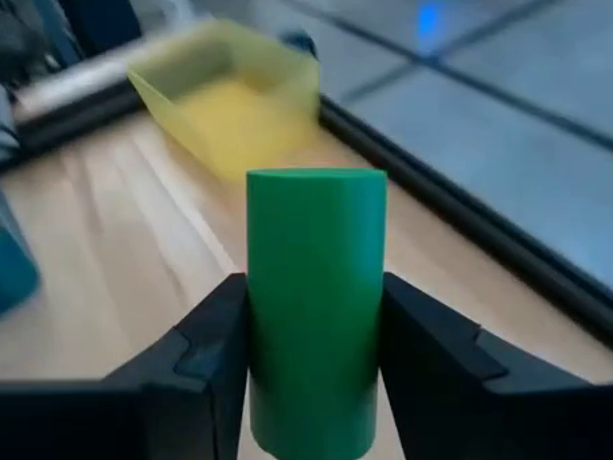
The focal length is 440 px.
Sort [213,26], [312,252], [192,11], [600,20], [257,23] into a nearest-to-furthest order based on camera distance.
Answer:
[312,252]
[213,26]
[600,20]
[257,23]
[192,11]

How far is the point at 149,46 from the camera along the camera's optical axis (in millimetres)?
626

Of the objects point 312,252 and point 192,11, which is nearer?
point 312,252

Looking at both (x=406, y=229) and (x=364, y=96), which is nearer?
(x=406, y=229)

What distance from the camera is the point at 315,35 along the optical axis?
2470 mm

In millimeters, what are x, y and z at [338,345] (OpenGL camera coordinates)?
(6, -23, -89)

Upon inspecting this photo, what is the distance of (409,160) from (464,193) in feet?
0.173

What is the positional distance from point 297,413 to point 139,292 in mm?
265

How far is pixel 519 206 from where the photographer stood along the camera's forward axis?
1.467 meters

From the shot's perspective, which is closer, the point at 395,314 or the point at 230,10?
the point at 395,314

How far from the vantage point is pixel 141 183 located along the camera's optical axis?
0.412m

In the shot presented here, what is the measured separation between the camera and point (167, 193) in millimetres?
397

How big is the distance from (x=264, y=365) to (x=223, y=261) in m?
0.249

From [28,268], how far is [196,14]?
3046 millimetres

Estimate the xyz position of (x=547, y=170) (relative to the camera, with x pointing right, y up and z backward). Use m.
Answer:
(0.815, 0.204, -1.562)

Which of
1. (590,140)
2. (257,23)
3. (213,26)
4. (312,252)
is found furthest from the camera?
(257,23)

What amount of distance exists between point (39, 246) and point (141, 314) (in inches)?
5.55

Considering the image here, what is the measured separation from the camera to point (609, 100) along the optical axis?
5.829 feet

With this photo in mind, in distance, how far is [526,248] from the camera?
0.293 metres

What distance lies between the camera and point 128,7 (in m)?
1.956

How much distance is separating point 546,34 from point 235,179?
229.4 centimetres

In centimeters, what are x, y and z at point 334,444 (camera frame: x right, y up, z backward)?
(0.6, -4.5, -9.3)

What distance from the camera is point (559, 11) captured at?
89.84 inches
